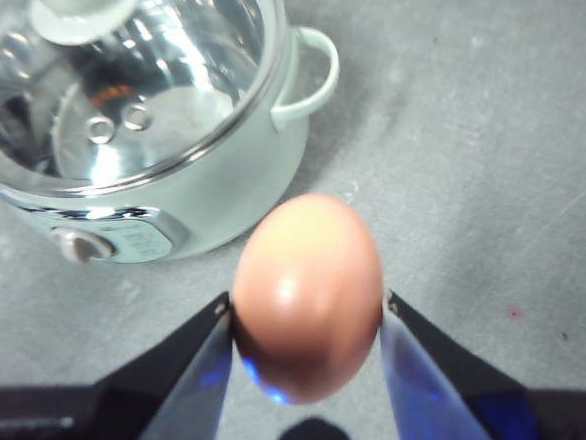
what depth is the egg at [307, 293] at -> Looks like 11 centimeters.
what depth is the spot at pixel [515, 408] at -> Looks like 6 centimeters.
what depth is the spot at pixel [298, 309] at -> Looks like 10 centimeters.
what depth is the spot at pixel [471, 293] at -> Looks like 35 centimeters.
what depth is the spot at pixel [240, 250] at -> Looks like 39 centimeters.
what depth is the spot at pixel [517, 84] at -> Looks like 42 centimeters.
